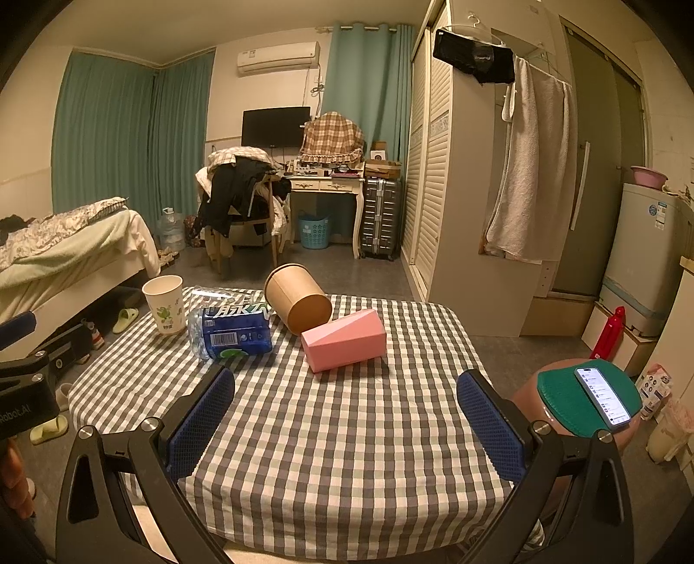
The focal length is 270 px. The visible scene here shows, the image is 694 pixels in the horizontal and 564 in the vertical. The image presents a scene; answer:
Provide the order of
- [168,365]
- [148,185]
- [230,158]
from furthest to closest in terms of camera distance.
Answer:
[148,185] → [230,158] → [168,365]

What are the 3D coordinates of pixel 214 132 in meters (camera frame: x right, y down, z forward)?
(-1.512, -1.808, 2.383)

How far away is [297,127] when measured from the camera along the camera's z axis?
2267mm

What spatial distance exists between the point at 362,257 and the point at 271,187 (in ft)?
3.397

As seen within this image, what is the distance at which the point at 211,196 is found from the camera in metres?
1.433

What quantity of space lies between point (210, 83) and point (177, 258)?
2137mm

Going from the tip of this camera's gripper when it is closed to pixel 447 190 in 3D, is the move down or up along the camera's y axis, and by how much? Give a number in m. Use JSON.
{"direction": "up", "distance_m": 0.464}

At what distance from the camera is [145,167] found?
2.459 meters

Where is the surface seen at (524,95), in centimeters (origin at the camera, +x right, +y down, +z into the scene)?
(78.2, -86.4, 74.1)

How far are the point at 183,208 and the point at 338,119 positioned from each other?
215.0cm

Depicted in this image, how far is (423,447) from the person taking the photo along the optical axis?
0.223 metres

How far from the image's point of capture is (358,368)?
13.17 inches

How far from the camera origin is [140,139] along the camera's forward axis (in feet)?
7.209

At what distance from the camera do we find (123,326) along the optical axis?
43.32 inches

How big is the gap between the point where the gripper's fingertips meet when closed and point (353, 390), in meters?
0.184

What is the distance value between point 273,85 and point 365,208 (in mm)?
1727

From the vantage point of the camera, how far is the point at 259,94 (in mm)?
2163

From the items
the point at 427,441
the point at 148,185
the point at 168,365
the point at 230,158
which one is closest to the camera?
the point at 427,441

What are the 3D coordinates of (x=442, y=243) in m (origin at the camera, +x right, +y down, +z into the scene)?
(0.419, -0.211, 1.122)

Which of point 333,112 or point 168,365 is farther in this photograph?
point 333,112

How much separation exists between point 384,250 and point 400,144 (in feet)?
3.508

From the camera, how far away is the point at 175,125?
235.0 centimetres

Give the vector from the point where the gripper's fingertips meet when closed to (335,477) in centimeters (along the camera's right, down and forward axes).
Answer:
(-1.2, 12.6, 6.4)

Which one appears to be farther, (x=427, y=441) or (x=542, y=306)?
(x=542, y=306)

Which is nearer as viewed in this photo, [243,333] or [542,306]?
[243,333]

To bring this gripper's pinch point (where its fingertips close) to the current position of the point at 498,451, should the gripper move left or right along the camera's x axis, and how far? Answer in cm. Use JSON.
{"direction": "right", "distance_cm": 4.8}

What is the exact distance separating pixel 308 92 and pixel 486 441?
2952 millimetres
